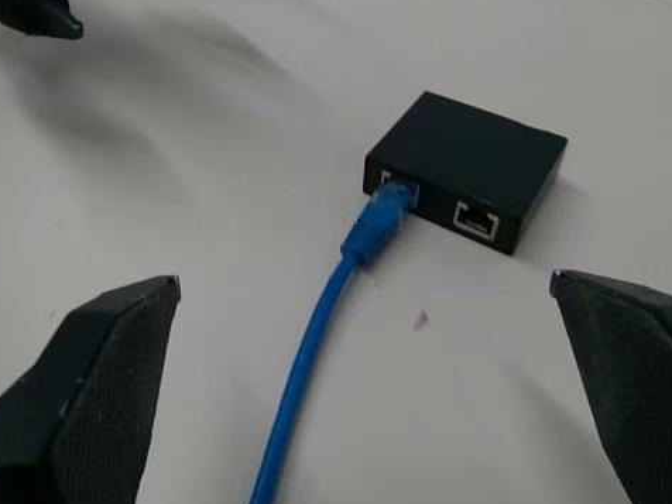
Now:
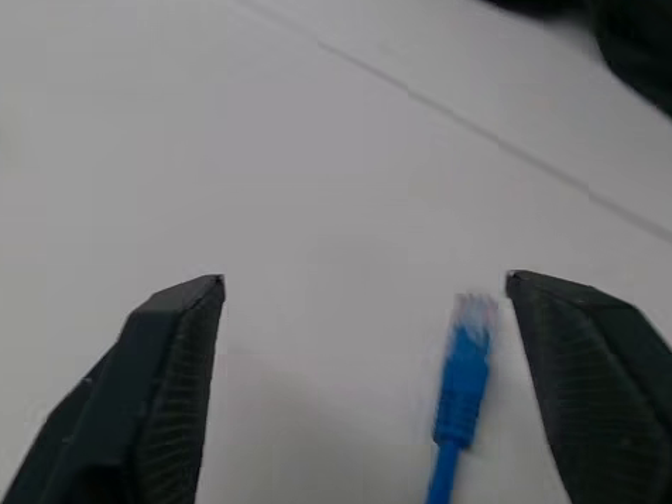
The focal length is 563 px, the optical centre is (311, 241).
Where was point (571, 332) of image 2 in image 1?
on the gripper
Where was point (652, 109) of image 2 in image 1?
out of view
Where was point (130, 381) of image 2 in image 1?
on the gripper
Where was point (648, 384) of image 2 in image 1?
on the gripper
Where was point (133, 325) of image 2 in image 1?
on the gripper
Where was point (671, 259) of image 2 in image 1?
out of view
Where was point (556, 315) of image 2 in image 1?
on the gripper
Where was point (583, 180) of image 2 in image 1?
out of view
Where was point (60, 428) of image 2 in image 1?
on the gripper
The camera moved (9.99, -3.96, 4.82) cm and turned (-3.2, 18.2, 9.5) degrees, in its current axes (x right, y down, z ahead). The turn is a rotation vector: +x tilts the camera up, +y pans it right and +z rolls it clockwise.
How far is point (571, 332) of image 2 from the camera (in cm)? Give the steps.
In image 1: it moves with the camera, so can't triangulate
Depth by eye ~ 7.8 cm
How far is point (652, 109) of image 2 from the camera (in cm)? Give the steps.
In image 1: out of view, so can't triangulate
Depth by eye ~ 25.4 cm
